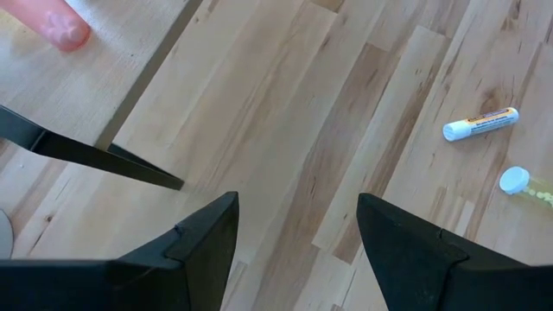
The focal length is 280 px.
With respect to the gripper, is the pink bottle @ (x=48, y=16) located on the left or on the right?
left

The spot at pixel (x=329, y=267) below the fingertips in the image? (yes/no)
yes

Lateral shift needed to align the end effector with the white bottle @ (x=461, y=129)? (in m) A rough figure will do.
0.17 m to the right

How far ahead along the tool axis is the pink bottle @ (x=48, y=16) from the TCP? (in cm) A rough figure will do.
approx. 7 cm

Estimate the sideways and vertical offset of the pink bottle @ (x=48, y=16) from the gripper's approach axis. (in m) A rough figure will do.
0.13 m to the left; 0.08 m up

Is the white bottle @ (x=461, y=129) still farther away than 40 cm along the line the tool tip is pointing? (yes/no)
no

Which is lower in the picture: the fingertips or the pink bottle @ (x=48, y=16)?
the fingertips

